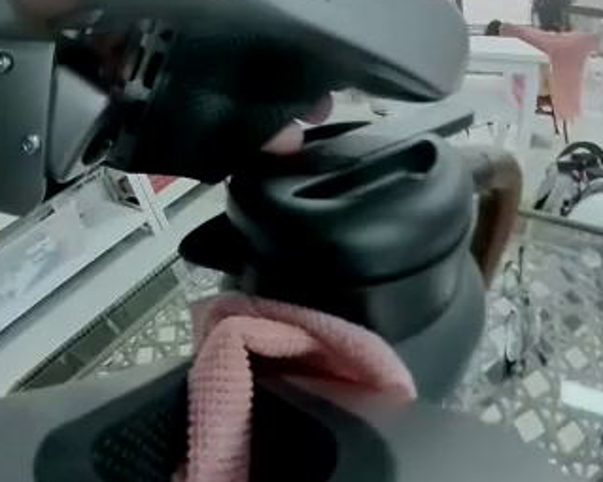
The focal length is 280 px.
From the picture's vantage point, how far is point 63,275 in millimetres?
1141

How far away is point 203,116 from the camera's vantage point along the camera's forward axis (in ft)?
0.344

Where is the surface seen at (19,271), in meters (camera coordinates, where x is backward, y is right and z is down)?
(-0.957, -1.345, 0.185)

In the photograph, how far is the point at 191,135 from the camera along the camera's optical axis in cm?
10.8

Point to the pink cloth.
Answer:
(233, 382)

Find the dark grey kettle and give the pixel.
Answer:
(386, 241)

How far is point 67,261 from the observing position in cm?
118.4

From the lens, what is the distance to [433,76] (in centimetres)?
10.3

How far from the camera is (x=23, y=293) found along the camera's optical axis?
39.27 inches

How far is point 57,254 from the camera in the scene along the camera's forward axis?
3.677ft

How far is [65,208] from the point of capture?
108.8cm
